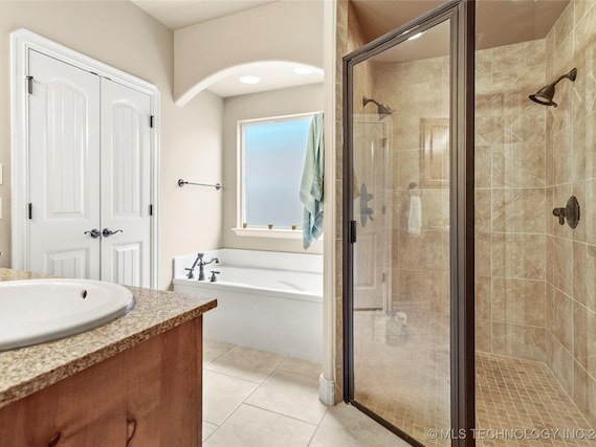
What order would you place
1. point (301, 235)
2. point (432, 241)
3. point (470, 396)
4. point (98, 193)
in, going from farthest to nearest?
point (301, 235) → point (98, 193) → point (432, 241) → point (470, 396)

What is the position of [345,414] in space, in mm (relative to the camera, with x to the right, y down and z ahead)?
(254, 1037, 1817)

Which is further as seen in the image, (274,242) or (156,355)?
(274,242)

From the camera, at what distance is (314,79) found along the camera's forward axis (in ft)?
10.8

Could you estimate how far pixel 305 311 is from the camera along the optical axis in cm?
233

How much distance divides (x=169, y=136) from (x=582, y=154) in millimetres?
2910

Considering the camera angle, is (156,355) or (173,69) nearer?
(156,355)

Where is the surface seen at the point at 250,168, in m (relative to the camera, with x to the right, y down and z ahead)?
(-0.54, -0.64, 3.77)

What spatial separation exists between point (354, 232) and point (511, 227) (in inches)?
50.5

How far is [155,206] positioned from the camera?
8.99 feet

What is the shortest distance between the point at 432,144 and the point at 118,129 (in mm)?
2153

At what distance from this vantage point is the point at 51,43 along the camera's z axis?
6.42 feet

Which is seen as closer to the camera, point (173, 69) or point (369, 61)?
point (369, 61)

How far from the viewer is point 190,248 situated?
10.7ft

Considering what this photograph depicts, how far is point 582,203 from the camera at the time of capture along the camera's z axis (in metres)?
1.86

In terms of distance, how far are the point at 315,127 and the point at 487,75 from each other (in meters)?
1.25

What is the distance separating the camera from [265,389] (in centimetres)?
201

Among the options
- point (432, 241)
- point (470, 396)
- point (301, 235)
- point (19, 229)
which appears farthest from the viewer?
point (301, 235)

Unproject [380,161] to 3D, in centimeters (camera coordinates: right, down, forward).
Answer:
(44, -33, 178)

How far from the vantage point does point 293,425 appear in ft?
5.59

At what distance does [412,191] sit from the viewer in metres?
1.65

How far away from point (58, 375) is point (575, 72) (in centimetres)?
263

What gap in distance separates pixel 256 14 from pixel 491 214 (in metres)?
2.30
